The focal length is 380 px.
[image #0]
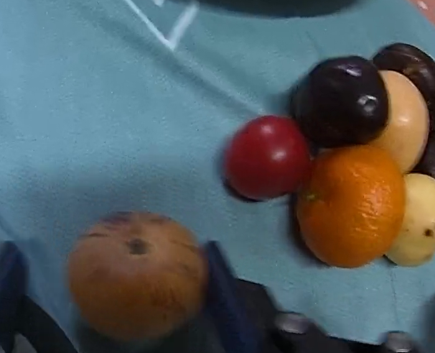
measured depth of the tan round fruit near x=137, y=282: 0.10 m
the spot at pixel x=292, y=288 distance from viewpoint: 0.14 m
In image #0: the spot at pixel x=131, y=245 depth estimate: 0.10 m
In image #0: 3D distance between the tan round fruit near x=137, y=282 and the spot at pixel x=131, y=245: 0.01 m
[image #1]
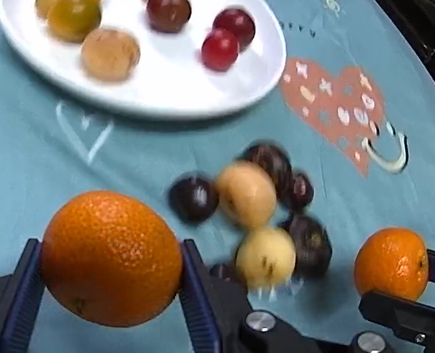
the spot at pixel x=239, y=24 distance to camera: 0.32 m
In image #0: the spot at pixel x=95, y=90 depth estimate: 0.14 m
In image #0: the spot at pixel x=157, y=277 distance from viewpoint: 0.10 m
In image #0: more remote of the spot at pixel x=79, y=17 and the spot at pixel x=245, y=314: The spot at pixel x=79, y=17
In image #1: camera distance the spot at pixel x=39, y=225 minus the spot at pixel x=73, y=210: 0.10 m
